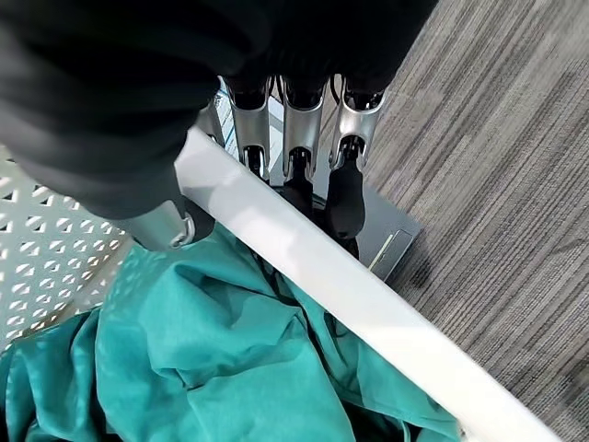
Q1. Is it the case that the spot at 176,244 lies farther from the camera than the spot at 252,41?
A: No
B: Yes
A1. B

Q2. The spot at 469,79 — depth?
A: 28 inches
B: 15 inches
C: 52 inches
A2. A

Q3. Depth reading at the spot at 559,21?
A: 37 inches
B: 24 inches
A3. B

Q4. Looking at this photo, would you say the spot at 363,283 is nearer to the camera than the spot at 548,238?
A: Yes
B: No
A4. A

